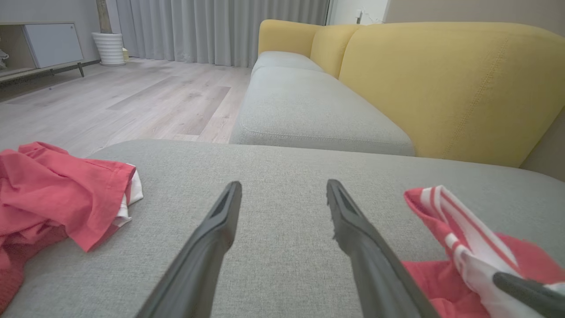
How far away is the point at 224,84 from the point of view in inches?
95.04

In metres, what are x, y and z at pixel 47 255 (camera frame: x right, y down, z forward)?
(-0.230, 0.085, 0.197)

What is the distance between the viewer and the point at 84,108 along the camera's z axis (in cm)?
144.3

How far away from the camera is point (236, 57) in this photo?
135.26 inches

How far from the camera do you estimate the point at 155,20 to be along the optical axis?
3.092 meters

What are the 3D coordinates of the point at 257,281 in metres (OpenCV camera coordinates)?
(-0.023, 0.104, 0.196)

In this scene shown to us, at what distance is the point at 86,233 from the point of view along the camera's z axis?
0.203m

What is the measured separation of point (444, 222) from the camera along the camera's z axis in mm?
169

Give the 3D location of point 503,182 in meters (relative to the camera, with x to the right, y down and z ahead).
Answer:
(0.432, 0.028, 0.401)

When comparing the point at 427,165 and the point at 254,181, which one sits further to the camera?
the point at 427,165

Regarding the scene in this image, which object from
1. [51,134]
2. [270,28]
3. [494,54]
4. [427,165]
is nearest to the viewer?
[427,165]

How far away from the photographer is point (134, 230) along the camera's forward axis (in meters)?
0.231

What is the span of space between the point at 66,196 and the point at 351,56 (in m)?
1.482

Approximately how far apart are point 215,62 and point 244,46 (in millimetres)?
535

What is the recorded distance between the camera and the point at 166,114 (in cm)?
149.1

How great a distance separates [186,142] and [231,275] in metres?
0.326

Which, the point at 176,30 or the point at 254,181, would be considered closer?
the point at 254,181

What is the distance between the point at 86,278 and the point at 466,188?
52.5cm

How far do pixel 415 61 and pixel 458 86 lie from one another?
0.794 ft

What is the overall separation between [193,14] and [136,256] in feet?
12.759

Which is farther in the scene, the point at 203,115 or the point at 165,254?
the point at 203,115

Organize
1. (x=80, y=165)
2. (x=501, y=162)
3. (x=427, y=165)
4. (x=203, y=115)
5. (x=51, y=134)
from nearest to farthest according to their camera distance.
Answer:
(x=80, y=165), (x=427, y=165), (x=501, y=162), (x=51, y=134), (x=203, y=115)

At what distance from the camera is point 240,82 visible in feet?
8.337
